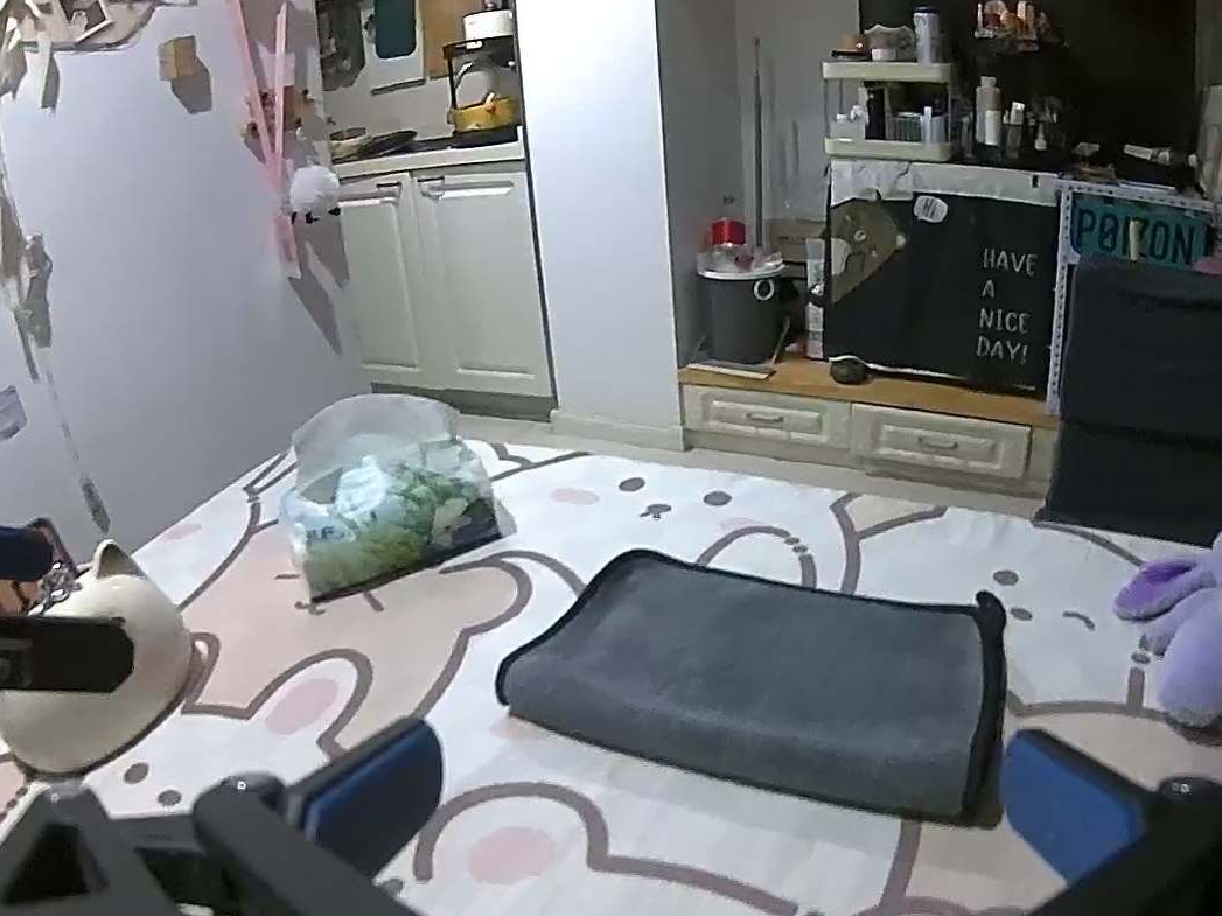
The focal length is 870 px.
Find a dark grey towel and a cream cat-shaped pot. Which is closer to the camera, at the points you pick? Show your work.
Dark grey towel: at (747, 679), depth ≈ 55.8 cm
Cream cat-shaped pot: at (54, 732), depth ≈ 46.6 cm
Comparison: 46.6 < 55.8
Closer: cream cat-shaped pot
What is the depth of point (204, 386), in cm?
111.8
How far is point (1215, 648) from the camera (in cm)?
48.2
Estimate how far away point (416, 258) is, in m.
2.67
